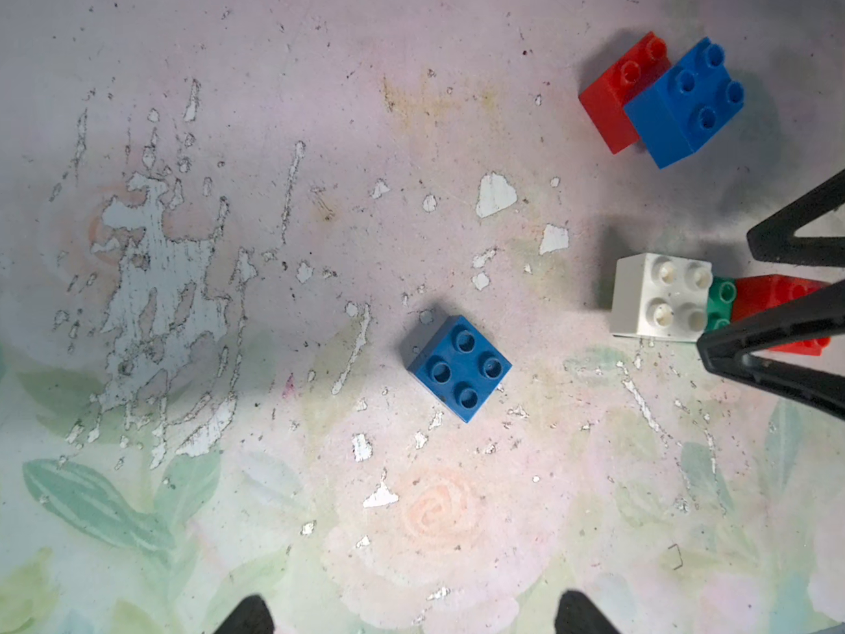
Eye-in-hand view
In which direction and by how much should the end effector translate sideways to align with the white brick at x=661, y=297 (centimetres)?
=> 10.6 to the right
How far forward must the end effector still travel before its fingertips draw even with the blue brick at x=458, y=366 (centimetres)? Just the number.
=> 10.0
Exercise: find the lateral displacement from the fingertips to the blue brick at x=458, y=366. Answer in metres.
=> 0.019 to the right
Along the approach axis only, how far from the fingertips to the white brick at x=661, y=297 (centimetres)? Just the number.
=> 11.3
